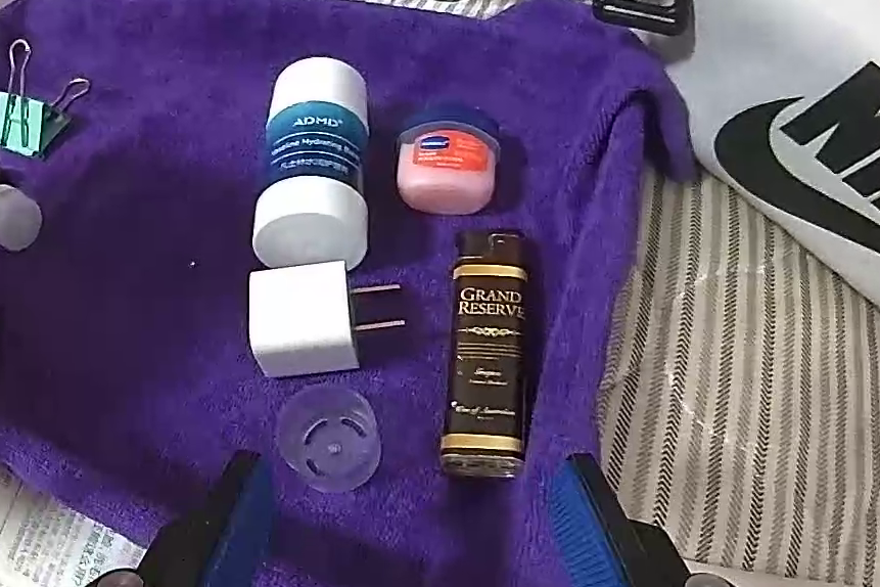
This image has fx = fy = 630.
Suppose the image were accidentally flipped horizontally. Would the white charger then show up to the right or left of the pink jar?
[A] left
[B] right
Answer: B
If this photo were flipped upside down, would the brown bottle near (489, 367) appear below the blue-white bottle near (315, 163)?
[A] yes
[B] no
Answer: B
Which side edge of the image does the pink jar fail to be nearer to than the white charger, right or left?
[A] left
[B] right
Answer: A
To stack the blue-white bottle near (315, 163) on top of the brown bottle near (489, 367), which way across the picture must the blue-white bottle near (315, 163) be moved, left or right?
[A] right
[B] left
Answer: A
